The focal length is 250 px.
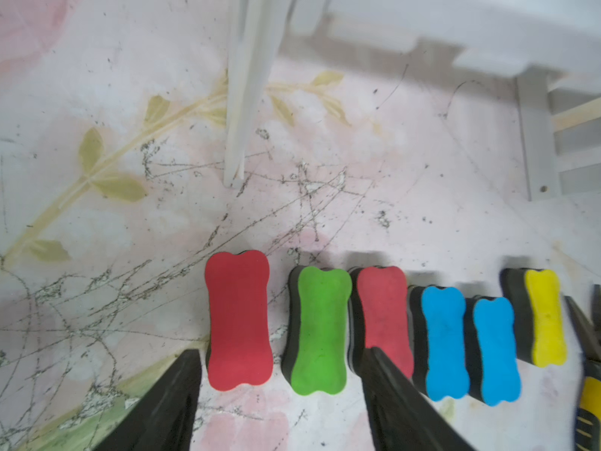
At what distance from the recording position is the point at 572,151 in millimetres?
237

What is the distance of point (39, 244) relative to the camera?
0.13m

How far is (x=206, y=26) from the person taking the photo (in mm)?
173

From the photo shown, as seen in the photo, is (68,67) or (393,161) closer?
(68,67)

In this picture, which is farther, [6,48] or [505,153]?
[505,153]

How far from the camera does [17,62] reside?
13.4 cm

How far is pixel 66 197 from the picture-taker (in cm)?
13.7

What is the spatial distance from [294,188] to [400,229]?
0.09 metres

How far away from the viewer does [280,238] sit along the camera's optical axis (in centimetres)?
17.7

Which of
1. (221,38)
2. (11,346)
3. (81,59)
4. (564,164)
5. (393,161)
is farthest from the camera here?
(564,164)

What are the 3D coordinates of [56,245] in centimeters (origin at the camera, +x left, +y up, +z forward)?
(13.9, -1.0, 13.4)

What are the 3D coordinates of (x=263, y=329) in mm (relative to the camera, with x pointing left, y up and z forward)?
(22, -56, 148)

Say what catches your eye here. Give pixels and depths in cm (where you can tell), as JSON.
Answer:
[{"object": "shelf", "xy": [375, 31]}, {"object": "whiteboard erasers", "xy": [320, 332], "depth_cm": 15.9}]

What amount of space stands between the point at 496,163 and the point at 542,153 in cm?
4.4

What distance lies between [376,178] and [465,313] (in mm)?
117

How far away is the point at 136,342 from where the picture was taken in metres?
0.14

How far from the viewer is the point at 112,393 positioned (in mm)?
137

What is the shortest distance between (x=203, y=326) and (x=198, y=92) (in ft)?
0.48
